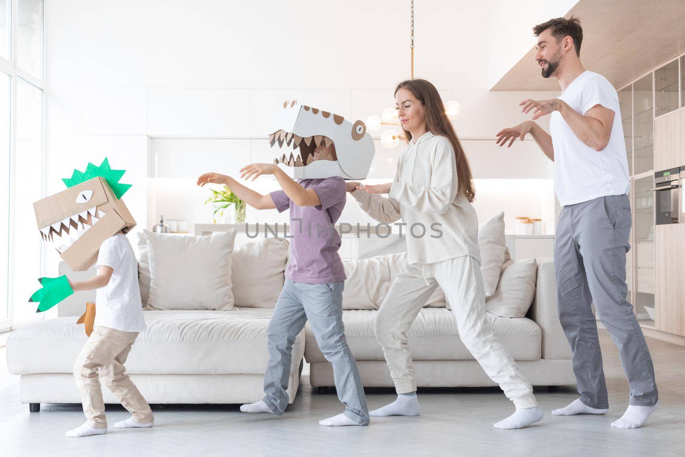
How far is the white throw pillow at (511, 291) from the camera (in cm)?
290.2
